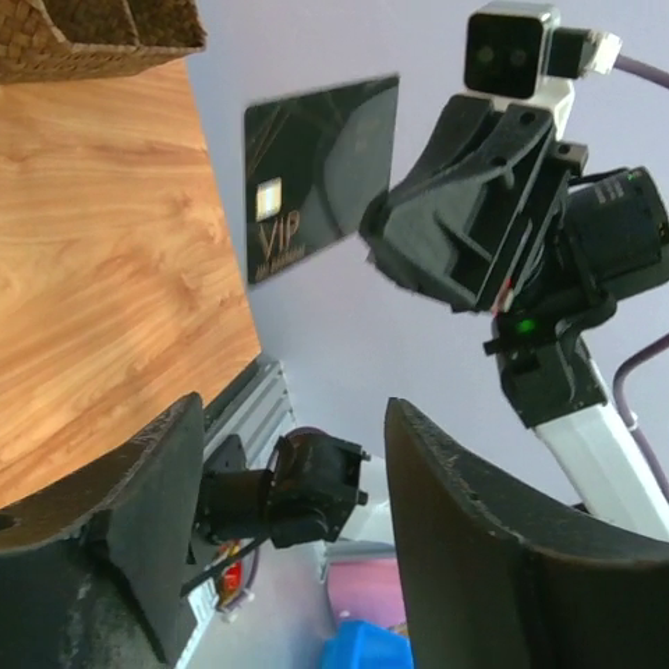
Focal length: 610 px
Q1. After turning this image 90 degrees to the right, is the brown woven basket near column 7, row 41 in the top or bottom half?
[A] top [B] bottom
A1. A

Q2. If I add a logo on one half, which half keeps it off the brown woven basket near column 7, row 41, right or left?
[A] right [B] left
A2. A

